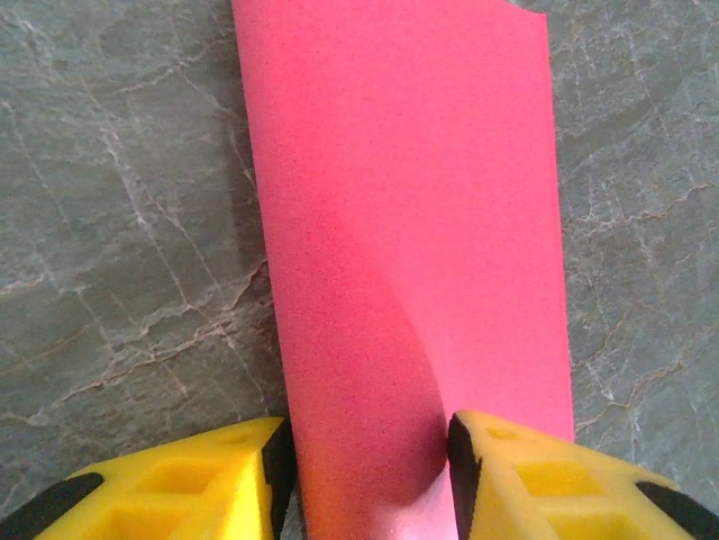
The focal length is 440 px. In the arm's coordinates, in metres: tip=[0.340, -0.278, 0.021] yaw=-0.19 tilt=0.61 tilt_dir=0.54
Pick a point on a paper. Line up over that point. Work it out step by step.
Paper: pixel (404, 191)
Going straight down, the gripper lands at: (359, 434)
Offset right in the picture ≈ 0.010 m
Offset up in the picture ≈ 0.051 m
Picture right, in the arm's axes = (cos(yaw), sin(yaw)) = (cos(-0.19), sin(-0.19)) = (0.982, -0.189)
Picture up, in the arm's axes = (-sin(yaw), cos(yaw)) = (0.189, 0.982)
Move = offset right × picture right + offset up × picture up = 0.010 × (0.982, -0.189) + 0.051 × (0.189, 0.982) = (0.019, 0.048) m
Target = tip + move = (0.340, -0.278) + (0.019, 0.048) = (0.359, -0.230) m
Length of the move = √(0.019² + 0.048²) = 0.052 m
Lined up before the move (within 0.02 m)? 0.052 ≥ 0.02, so no
